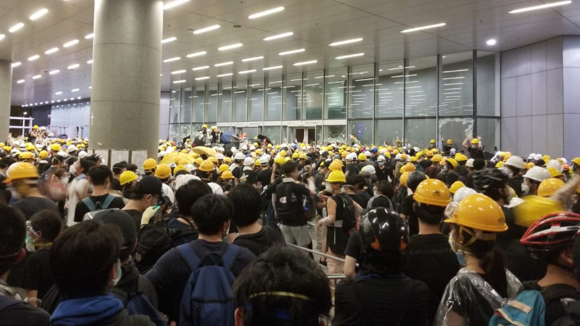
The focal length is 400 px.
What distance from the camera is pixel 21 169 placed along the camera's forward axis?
4908 millimetres

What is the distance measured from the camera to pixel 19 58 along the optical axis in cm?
2489

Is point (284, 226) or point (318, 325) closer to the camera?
point (318, 325)

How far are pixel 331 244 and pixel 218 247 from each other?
391cm

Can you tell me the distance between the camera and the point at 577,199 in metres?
4.95

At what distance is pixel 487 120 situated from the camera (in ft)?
73.2

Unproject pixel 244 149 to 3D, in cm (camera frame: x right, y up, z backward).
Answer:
(-215, 64, -1890)

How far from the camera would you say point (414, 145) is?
81.4ft

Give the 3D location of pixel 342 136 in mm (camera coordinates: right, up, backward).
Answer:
(3663, 1842, -28039)

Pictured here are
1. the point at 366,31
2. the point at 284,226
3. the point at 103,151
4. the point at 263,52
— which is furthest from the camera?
the point at 263,52

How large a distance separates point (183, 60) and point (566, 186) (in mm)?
24194

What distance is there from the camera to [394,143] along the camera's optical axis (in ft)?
83.2

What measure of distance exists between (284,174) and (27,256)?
4.33 metres

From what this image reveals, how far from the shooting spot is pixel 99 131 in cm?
1043

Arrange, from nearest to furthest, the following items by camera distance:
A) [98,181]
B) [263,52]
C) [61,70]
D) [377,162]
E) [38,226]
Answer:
[38,226] → [98,181] → [377,162] → [263,52] → [61,70]

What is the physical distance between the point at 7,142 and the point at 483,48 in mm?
25974

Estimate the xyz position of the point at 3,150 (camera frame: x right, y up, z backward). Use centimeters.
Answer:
(-1011, 43, -1411)

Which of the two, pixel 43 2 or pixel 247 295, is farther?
pixel 43 2

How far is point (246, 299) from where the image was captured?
4.87ft

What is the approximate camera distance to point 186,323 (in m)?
2.49

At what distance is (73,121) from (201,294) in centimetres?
5536

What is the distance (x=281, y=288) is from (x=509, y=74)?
2390 cm
